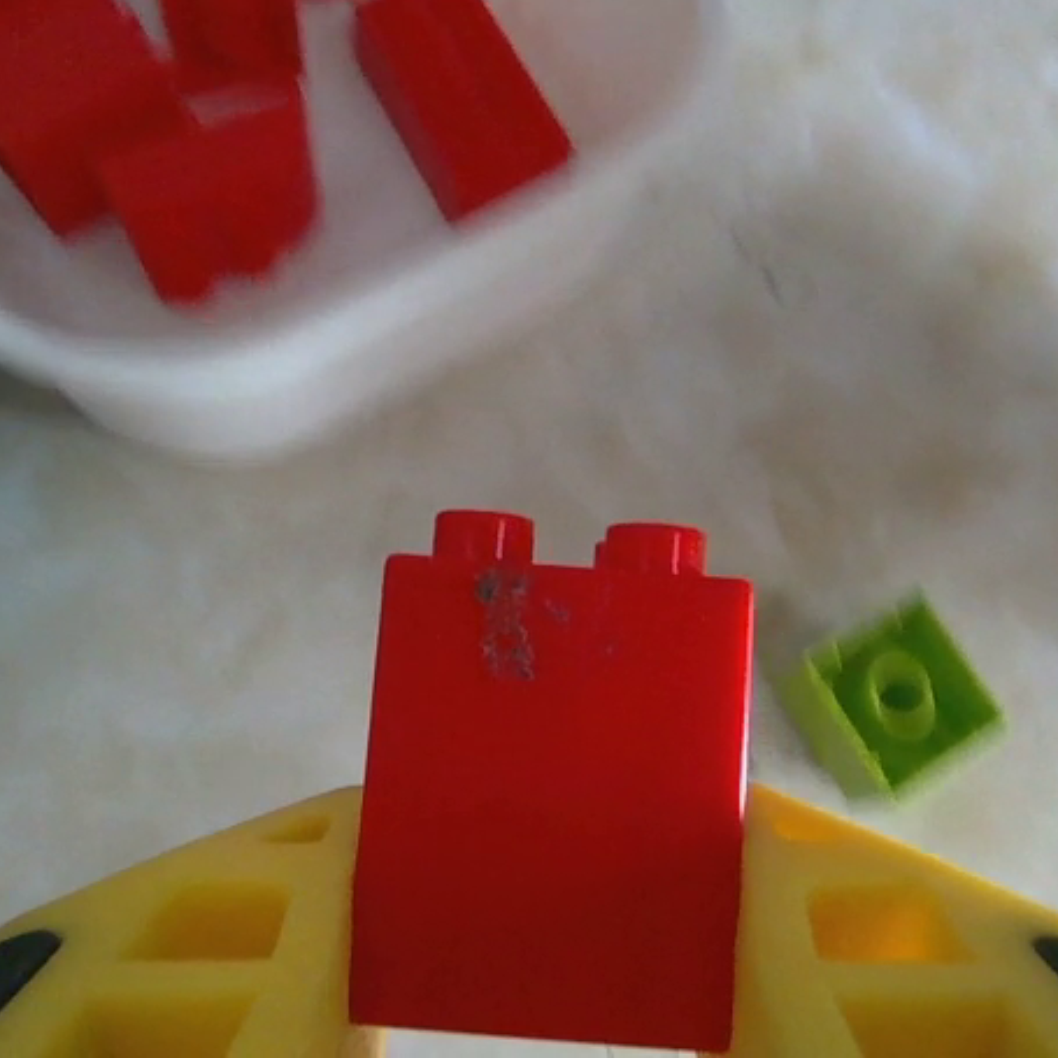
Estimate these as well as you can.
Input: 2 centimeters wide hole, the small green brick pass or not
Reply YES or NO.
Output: NO
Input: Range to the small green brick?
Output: 18.6 centimeters
